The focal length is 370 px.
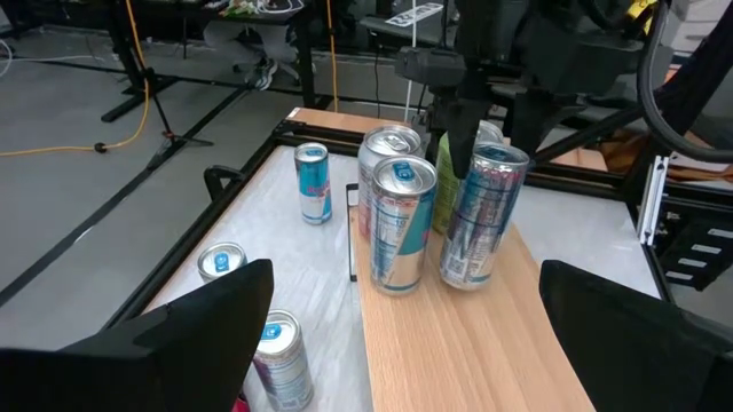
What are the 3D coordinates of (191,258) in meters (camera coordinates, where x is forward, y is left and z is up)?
(0.589, 0.284, -0.077)

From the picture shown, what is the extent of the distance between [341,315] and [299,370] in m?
0.149

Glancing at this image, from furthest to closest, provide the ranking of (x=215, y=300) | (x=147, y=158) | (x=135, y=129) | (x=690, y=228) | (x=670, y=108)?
(x=135, y=129) → (x=147, y=158) → (x=690, y=228) → (x=670, y=108) → (x=215, y=300)

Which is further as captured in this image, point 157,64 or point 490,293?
point 157,64

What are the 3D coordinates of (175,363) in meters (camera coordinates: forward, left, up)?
(0.064, 0.034, -0.027)

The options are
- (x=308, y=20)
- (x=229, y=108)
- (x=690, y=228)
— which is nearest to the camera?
(x=690, y=228)

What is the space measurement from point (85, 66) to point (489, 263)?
4.044 m

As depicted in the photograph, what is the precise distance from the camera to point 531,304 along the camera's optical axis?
364 millimetres

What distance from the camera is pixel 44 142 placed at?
2.337 m

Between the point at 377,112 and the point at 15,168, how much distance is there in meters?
2.217

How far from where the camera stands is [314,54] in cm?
302.3

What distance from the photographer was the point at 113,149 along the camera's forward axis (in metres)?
2.284

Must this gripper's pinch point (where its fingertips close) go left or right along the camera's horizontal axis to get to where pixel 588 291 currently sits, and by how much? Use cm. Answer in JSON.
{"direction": "right", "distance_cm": 4.0}

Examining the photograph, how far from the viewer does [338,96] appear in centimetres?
274.2

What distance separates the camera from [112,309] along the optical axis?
1.467 meters

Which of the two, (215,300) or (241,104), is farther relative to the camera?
(241,104)

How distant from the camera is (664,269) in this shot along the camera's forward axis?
2.507 feet

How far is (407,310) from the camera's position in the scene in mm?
358

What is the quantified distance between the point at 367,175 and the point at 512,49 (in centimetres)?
16.2

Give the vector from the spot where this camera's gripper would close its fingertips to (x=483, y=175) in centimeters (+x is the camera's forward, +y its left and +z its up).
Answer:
(18.9, -8.2, 4.6)

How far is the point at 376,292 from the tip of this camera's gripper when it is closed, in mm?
271

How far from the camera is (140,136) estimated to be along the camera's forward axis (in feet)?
7.860

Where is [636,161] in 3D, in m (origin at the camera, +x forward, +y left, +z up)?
(0.658, -0.478, 0.086)

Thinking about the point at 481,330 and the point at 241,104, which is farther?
the point at 241,104

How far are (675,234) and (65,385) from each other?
0.921 m

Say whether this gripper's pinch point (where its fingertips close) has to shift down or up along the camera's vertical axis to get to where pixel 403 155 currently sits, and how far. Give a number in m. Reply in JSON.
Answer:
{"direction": "up", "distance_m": 0.065}

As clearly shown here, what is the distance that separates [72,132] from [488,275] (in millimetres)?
2981
